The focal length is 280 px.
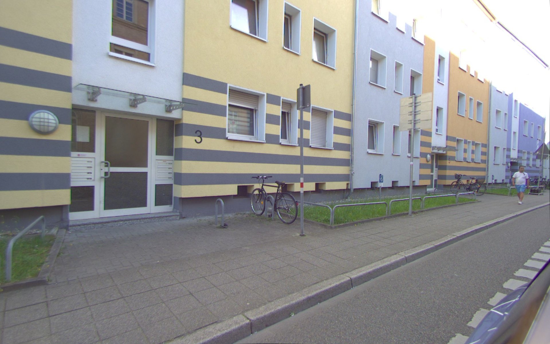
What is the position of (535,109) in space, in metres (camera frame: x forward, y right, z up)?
(27.11, 25.19, 5.43)

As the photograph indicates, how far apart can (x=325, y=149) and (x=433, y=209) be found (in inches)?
159

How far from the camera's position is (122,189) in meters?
6.12

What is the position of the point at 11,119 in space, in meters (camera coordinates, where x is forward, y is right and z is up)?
(4.62, -4.23, 0.77)

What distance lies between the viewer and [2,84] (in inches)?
178

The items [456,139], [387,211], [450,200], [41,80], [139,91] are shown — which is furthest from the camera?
[456,139]

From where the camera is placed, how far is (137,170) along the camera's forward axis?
248 inches

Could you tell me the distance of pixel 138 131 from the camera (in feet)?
25.8

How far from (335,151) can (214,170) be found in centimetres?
501

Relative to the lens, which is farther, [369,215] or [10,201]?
[369,215]

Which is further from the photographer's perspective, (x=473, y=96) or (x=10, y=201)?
(x=473, y=96)

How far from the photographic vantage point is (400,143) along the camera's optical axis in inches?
525

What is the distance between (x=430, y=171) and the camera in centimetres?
1510

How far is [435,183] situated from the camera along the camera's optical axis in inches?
653

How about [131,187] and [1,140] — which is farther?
[131,187]

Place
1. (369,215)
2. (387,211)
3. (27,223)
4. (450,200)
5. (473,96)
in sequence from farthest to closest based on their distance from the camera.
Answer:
(473,96), (450,200), (387,211), (369,215), (27,223)

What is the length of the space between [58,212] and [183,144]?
2.63 m

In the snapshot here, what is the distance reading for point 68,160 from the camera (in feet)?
16.8

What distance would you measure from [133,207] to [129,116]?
191 centimetres

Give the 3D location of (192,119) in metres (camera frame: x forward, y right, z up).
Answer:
(6.65, -1.84, 1.10)

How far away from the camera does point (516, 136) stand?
81.9ft

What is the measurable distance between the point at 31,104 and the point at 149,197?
8.88 feet

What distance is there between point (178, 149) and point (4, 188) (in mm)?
3072
